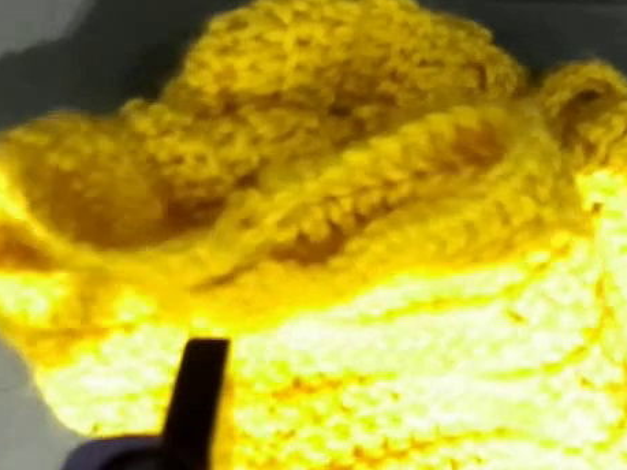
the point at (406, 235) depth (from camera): 21 centimetres
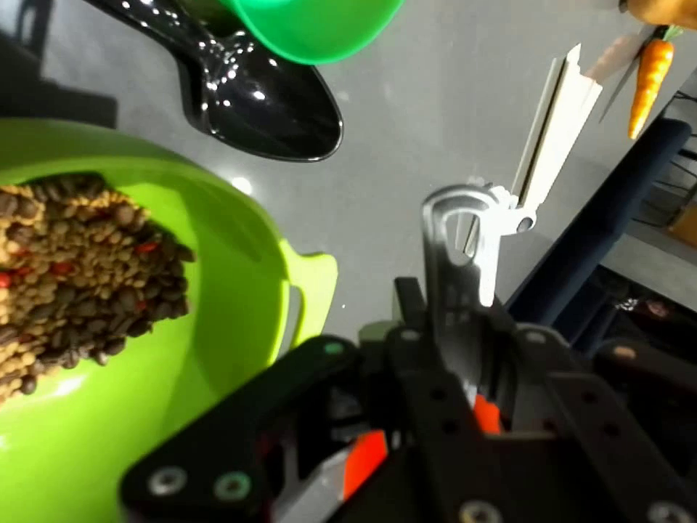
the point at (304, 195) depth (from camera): 34 centimetres
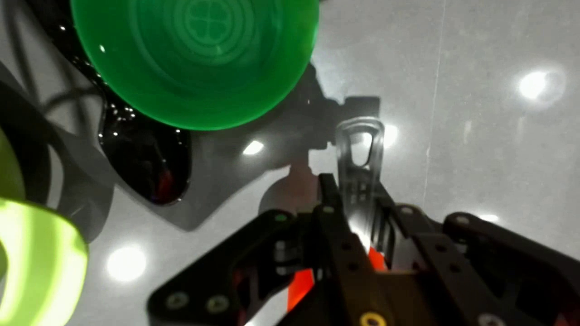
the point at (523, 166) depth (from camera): 28 centimetres
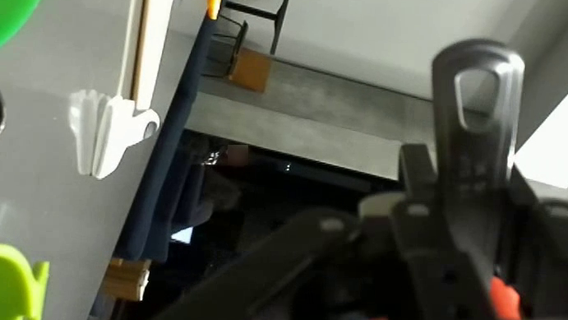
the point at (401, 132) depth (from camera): 468 centimetres
